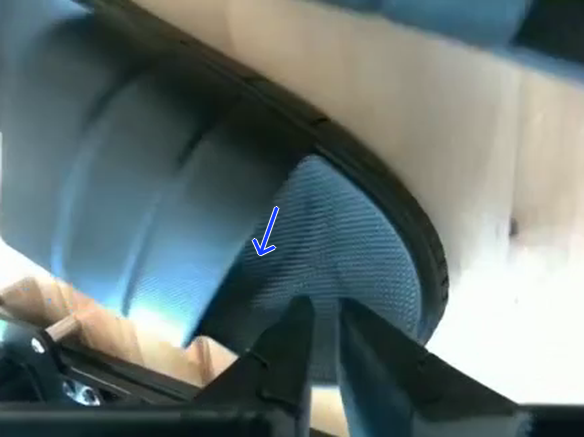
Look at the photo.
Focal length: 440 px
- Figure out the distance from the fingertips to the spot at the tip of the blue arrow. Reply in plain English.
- Distance from the fingertips to the spot at the tip of the blue arrow: 4.2cm.
